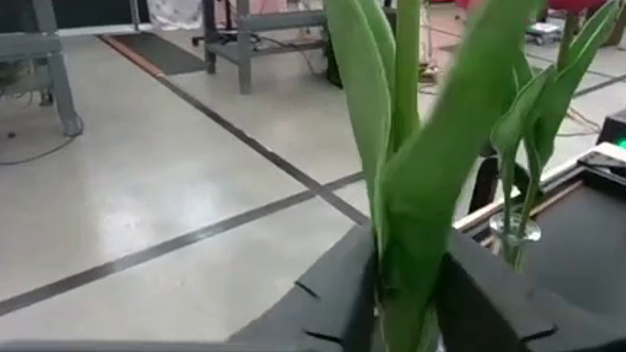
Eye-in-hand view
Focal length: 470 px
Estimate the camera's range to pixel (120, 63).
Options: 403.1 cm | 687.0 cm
403.1 cm
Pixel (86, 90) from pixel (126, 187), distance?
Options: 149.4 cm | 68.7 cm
149.4 cm
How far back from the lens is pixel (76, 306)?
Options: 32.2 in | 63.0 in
63.0 in
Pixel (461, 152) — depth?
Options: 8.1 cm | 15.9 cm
8.1 cm
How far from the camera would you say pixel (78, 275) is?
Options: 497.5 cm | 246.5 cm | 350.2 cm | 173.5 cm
173.5 cm
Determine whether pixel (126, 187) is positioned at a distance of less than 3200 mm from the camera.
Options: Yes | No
Yes
